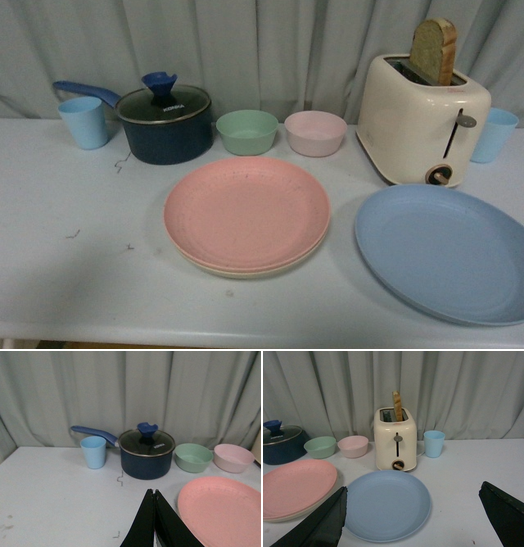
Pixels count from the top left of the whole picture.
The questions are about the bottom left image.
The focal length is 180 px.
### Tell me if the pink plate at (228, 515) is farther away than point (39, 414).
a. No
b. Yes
a

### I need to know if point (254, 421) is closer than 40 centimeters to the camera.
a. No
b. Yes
a

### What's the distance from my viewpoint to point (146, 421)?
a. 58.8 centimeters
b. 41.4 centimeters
a

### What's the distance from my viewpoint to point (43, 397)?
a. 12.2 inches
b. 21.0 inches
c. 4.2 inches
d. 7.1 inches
b

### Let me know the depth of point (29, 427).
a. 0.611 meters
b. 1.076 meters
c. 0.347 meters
a

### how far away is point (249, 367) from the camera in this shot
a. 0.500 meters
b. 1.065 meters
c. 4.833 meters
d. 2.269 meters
a

